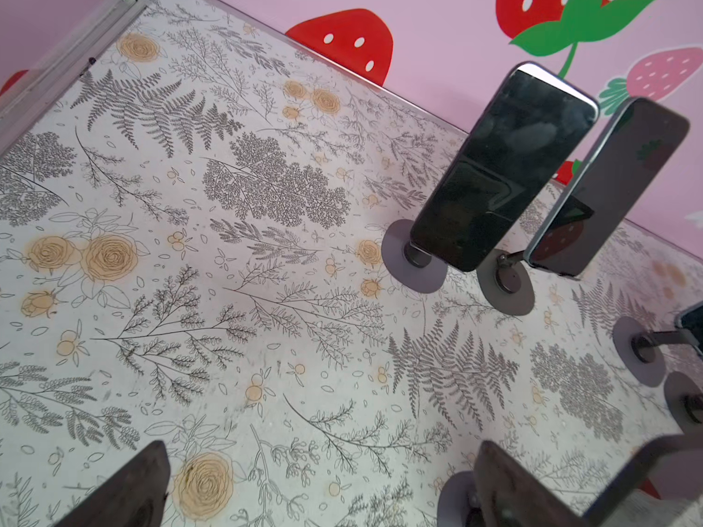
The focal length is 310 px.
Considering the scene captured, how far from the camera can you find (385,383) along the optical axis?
0.29 metres

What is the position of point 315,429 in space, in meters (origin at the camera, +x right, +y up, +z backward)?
(-0.031, -0.128, -0.250)

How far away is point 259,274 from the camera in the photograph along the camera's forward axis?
28.5cm

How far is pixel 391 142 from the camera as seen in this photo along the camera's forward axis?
1.407 feet

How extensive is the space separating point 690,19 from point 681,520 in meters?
0.51

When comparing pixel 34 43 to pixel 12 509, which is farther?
pixel 34 43

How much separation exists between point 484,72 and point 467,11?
77mm

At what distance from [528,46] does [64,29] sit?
562 mm

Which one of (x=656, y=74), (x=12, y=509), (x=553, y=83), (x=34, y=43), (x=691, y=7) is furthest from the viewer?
(x=656, y=74)

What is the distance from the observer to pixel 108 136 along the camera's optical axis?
0.929ft

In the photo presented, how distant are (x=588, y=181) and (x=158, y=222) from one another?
0.39m

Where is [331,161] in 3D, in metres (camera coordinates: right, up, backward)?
(-0.026, 0.111, -0.375)

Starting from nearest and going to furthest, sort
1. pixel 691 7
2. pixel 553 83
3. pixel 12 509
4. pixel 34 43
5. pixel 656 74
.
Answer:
pixel 12 509
pixel 553 83
pixel 34 43
pixel 691 7
pixel 656 74

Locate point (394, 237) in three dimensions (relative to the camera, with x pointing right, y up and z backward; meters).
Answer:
(0.046, 0.026, -0.364)

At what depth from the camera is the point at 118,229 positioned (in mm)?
253

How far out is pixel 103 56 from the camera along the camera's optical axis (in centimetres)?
31.5

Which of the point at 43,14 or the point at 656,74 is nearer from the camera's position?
the point at 43,14

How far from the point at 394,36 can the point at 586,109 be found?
296 mm

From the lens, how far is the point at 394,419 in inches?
11.00

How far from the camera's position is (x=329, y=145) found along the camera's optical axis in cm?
38.6

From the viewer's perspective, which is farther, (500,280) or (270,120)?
(500,280)

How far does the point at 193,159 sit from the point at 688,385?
26.38 inches

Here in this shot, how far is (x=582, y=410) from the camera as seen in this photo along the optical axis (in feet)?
1.20
